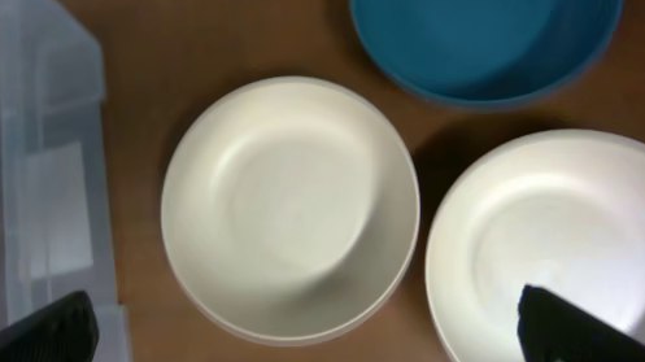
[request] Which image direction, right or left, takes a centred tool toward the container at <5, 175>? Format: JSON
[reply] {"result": "left"}
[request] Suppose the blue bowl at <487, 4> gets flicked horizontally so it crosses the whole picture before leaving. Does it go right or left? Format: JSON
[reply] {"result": "left"}
